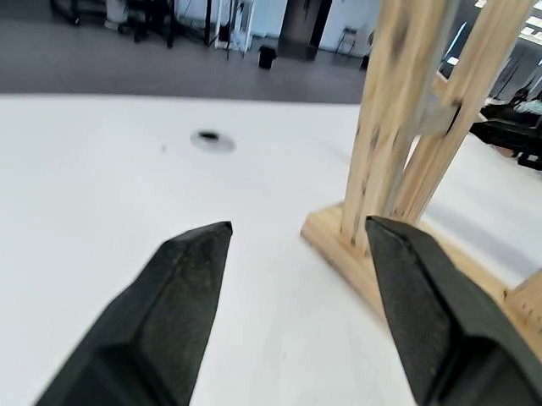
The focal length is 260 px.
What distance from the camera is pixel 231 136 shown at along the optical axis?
0.447 meters

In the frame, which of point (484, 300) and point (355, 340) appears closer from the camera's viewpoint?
point (484, 300)

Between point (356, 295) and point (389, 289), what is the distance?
0.626ft

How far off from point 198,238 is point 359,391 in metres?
0.184

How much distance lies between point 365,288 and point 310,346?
82 millimetres

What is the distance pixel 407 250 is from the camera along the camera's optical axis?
0.220ft

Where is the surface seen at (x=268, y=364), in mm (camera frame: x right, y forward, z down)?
(-13, 183, 106)

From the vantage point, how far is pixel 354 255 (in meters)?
0.263

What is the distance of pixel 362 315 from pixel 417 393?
184 mm

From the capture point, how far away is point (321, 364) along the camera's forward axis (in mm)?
196

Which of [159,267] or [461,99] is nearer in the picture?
[159,267]

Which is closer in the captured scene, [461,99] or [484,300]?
[484,300]

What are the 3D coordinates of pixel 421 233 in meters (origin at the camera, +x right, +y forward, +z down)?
(0.039, 0.074, 0.005)

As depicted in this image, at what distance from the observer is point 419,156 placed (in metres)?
0.258

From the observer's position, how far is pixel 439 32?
157 mm

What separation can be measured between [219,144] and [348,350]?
34.6 centimetres

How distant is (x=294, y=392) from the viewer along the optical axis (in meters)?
0.176

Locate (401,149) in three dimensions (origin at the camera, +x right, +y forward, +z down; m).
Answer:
(0.091, 0.202, -0.053)

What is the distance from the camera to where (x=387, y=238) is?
0.078 meters

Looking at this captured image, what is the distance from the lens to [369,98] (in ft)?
0.669

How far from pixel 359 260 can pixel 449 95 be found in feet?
0.564
